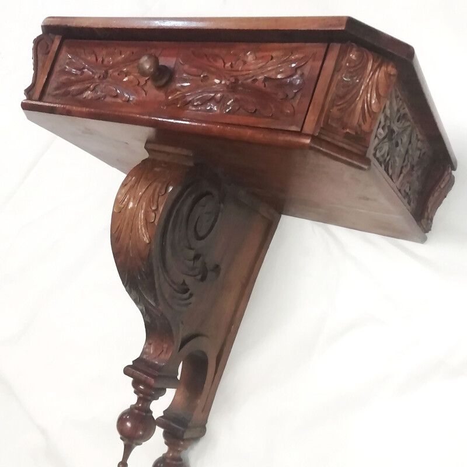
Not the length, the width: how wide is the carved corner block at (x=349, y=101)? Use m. That'd be about 0.064m.
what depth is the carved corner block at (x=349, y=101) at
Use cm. It's about 74.2cm away.
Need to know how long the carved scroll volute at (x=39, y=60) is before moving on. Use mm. It's about 78mm long.
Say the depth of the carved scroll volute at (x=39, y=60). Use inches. That's 36.6in.
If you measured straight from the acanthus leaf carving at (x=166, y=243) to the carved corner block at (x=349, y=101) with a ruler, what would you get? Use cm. Estimated: 27.9cm.
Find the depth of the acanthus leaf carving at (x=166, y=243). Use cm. The acanthus leaf carving at (x=166, y=243) sits about 90.1cm away.
